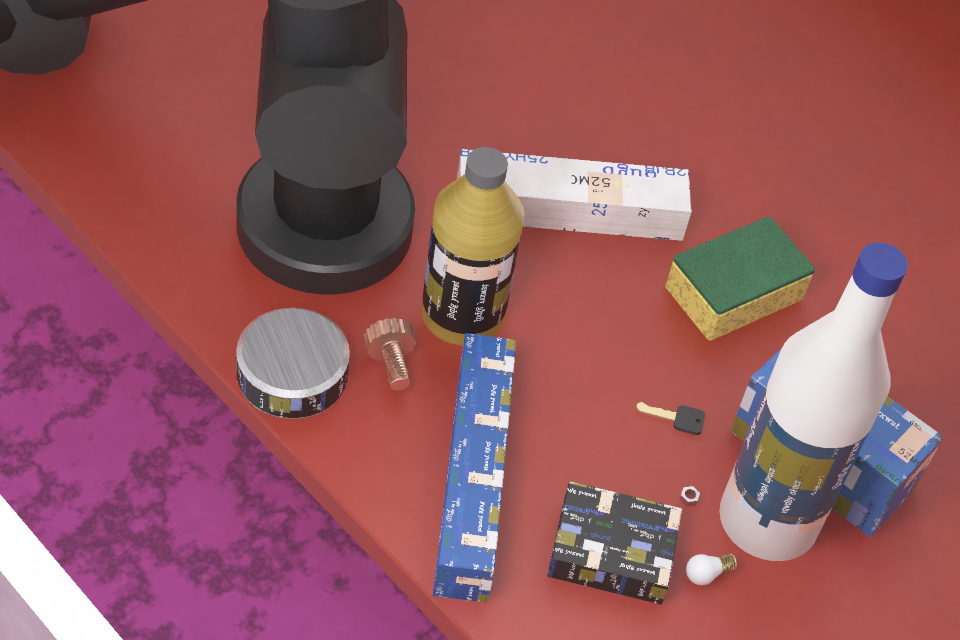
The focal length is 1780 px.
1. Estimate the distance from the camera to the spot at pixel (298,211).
139 cm
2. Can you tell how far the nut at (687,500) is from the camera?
133 cm
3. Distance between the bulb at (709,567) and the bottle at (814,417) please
16 cm
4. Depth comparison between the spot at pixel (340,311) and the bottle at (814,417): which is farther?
the spot at pixel (340,311)
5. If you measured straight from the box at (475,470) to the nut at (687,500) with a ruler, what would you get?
17 cm
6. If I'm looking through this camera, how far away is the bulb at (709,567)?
128 cm
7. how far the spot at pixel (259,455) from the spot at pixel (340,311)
79 cm
